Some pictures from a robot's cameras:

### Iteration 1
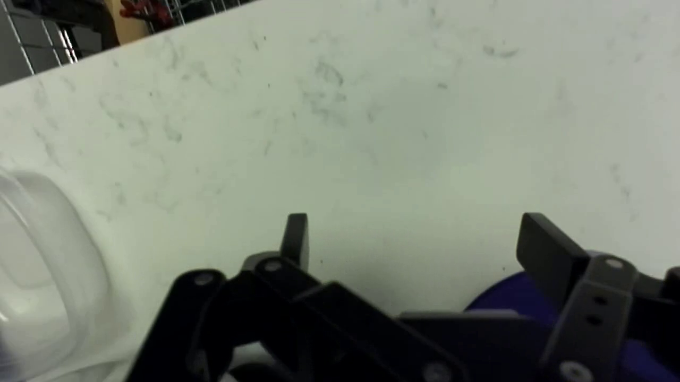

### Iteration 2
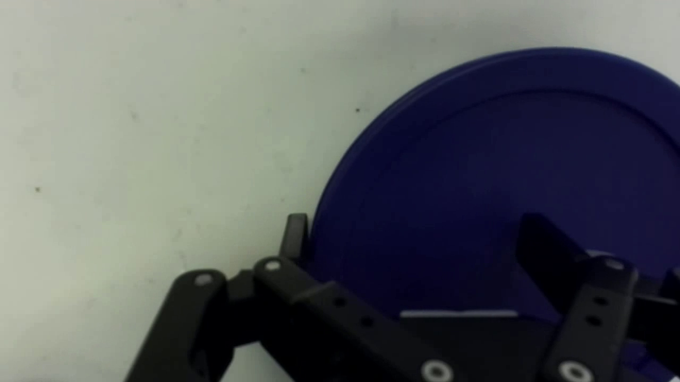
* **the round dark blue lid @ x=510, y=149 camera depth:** 15.4 cm
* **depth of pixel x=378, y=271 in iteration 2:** 16.6 cm

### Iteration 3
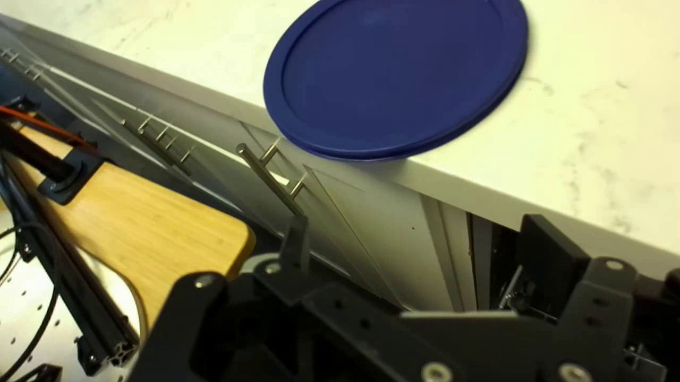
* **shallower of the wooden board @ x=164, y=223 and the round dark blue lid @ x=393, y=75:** The round dark blue lid
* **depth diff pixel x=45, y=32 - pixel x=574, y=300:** 43.3 cm
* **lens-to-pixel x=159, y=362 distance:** 7.9 cm
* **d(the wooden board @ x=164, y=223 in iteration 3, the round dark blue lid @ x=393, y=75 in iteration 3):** 34.2 cm
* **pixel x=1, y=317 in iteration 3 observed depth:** 45.3 cm

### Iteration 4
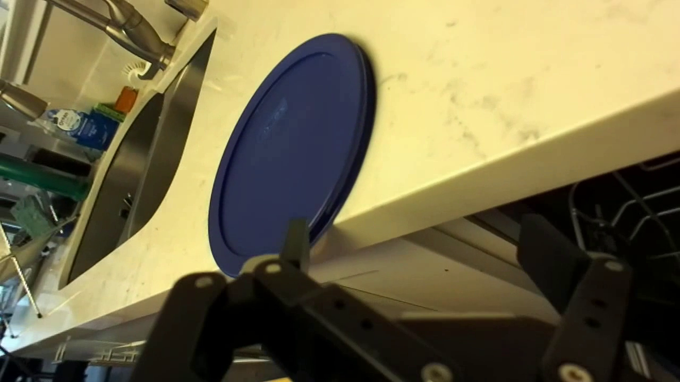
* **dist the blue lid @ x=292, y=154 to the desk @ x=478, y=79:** 13.6 cm
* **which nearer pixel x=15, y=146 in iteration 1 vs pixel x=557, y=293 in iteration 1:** Pixel x=557, y=293 in iteration 1

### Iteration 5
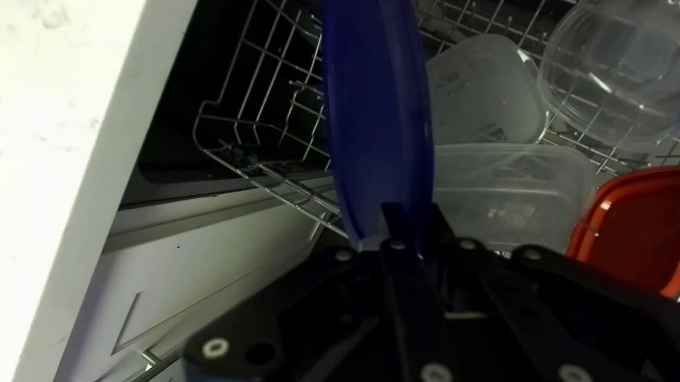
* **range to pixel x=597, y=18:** 44.4 cm
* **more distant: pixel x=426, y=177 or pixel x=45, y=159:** Pixel x=45, y=159
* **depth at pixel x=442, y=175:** 44.9 cm

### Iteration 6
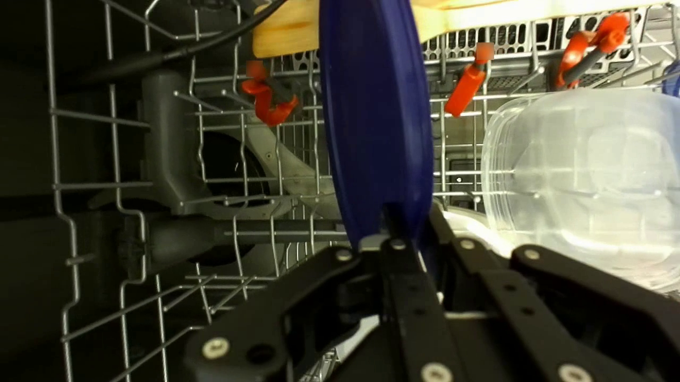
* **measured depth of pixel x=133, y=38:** 38.5 cm
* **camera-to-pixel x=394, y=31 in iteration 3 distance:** 28.6 cm
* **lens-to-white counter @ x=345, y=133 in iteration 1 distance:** 27.3 cm
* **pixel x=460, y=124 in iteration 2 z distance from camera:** 15.0 cm
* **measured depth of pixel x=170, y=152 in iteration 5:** 43.3 cm
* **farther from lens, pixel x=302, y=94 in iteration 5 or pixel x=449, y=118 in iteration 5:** Pixel x=302, y=94 in iteration 5
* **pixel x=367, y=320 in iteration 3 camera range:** 8.6 cm
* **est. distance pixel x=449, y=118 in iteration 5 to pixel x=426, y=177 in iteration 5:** 32.8 cm
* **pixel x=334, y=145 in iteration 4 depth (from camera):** 22.7 cm
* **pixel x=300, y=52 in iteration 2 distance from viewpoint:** 15.0 cm
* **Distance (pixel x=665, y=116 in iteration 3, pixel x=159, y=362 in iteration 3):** 24.0 cm
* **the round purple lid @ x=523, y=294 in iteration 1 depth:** 27.6 cm
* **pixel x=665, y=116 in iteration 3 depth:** 19.4 cm
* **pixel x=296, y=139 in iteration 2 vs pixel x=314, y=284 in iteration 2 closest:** Pixel x=314, y=284 in iteration 2
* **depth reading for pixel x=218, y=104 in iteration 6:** 42.1 cm
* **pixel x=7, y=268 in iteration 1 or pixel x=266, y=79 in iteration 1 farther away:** Pixel x=7, y=268 in iteration 1
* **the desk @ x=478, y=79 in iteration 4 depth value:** 17.2 cm
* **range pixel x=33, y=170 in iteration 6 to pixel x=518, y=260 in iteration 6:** 90.5 cm
